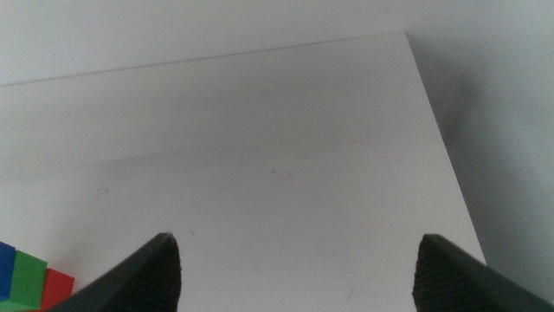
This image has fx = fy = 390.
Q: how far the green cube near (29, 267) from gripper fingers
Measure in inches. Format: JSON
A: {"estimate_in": 15.0}
